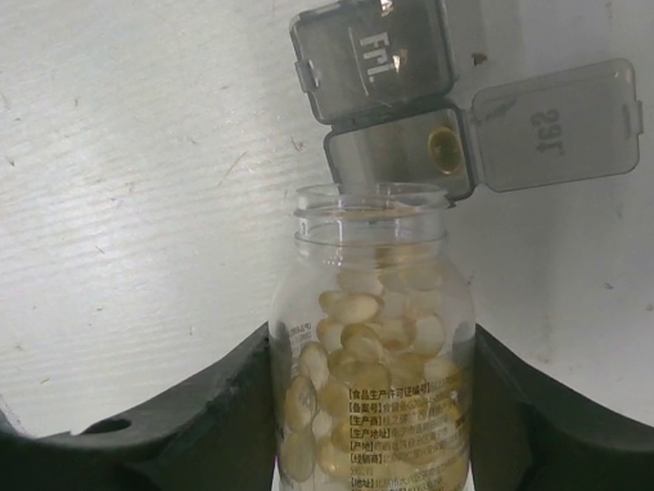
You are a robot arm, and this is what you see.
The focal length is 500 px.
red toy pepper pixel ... red toy pepper not visible
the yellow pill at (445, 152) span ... 1.2 cm
